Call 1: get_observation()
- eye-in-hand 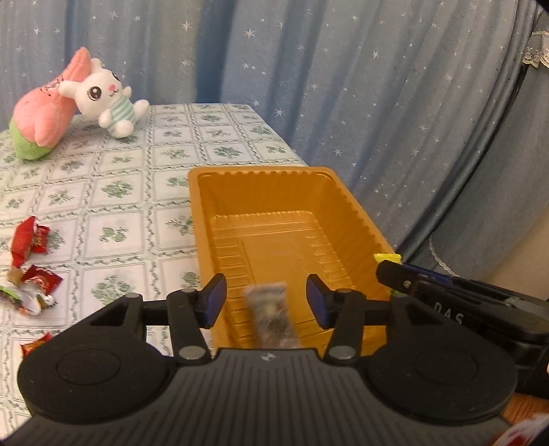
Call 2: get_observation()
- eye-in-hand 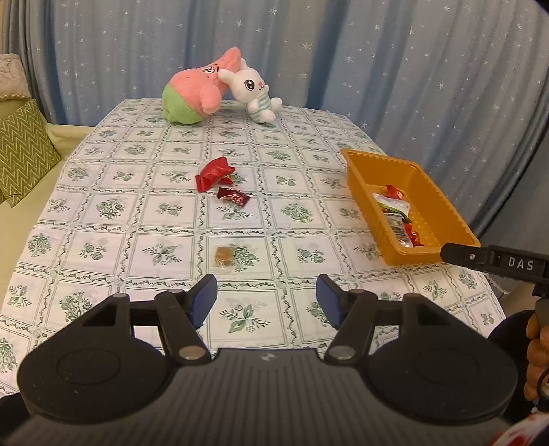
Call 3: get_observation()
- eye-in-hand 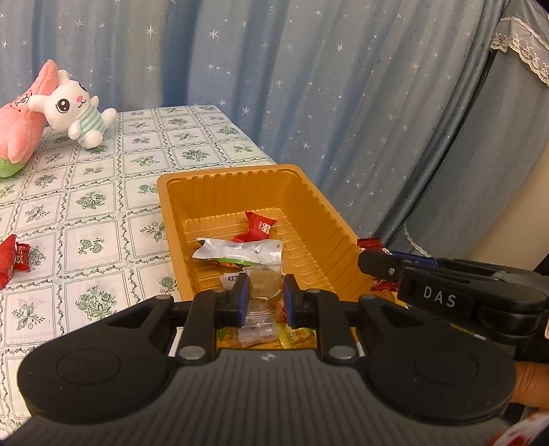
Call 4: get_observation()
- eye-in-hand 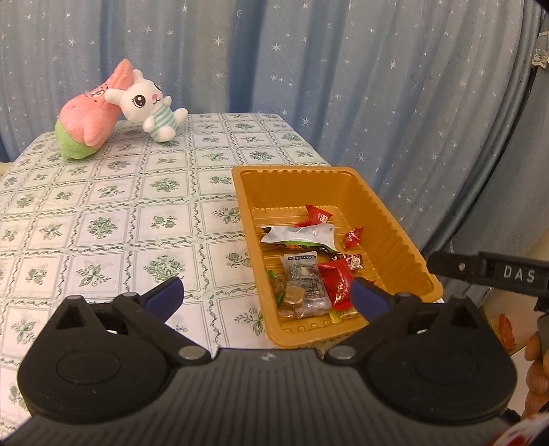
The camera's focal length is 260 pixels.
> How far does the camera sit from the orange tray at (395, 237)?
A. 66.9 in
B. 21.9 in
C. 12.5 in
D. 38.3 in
C.
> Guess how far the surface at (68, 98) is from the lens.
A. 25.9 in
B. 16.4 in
A.
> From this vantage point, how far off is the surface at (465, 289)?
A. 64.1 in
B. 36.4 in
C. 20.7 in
B.
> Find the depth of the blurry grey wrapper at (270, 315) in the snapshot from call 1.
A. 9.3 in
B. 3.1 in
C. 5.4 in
A.
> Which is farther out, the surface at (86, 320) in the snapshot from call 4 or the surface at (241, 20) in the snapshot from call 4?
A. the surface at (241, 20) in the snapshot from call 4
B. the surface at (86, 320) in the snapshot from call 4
A.
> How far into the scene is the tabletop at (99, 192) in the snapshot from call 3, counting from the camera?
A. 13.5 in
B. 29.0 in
A.
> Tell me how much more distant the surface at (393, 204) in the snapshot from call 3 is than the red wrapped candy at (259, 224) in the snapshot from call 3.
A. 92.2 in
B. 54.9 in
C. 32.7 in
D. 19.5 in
C.
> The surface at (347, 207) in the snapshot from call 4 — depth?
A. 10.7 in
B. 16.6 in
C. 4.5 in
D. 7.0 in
B.
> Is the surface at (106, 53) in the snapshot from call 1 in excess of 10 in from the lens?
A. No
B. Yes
B.
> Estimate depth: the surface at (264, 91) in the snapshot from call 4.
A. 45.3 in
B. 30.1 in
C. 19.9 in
B.
